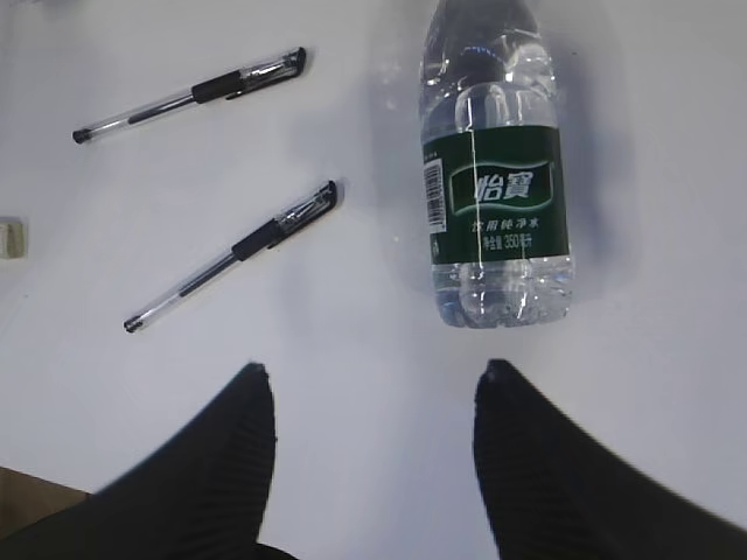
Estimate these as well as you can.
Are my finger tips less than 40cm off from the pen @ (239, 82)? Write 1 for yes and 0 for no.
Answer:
1
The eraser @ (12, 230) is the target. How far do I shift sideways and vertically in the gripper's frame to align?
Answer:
left by 21.7cm, down by 5.9cm
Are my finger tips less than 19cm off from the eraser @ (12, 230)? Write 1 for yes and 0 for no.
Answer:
0
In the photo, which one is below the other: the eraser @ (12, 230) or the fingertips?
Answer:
the fingertips
